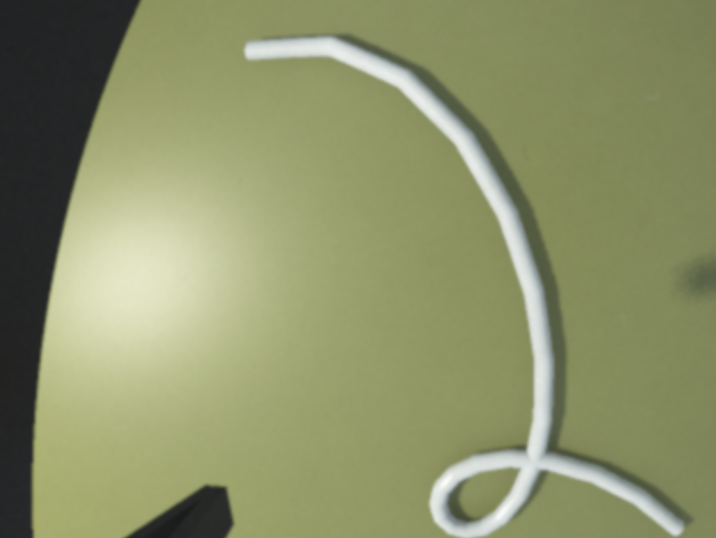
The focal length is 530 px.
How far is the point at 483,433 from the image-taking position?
0.551ft

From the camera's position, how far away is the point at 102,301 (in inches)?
7.49

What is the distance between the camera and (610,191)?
0.480 feet

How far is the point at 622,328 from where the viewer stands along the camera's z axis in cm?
15.2

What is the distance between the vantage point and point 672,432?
6.06 inches

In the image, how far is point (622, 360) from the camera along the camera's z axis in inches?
6.06

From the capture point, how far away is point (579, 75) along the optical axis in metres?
0.14

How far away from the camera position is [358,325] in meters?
0.17
